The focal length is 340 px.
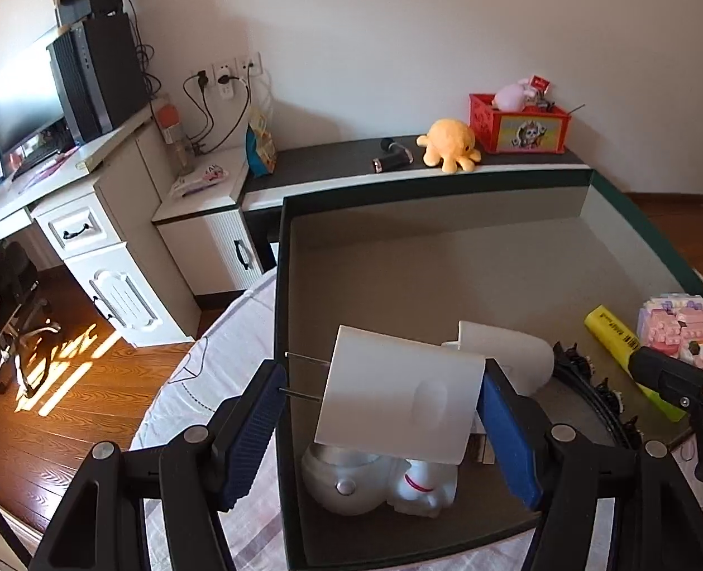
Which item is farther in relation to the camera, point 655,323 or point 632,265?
point 632,265

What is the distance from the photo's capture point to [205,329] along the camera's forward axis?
116.8 cm

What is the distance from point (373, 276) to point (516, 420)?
18.4cm

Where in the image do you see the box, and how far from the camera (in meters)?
(440, 266), 0.255 meters

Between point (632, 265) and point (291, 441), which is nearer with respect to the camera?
point (291, 441)

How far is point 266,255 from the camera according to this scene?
108.6cm

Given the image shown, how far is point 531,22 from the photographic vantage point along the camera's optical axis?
84.8 centimetres

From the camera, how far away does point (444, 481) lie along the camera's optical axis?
11.6 centimetres

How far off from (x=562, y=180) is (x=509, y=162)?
0.861 m

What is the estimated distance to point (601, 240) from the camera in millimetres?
256

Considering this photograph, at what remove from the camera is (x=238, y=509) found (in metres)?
0.150

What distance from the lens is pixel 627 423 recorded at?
0.139 meters

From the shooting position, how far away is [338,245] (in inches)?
10.81

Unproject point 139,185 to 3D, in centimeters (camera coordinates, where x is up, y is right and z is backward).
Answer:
(29.1, -63.9, -85.8)

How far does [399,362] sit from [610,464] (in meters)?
0.068

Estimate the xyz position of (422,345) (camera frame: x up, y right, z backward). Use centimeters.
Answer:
(-1.9, 2.2, -10.5)

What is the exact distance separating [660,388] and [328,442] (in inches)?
5.56

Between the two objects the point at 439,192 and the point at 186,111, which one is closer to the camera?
the point at 439,192
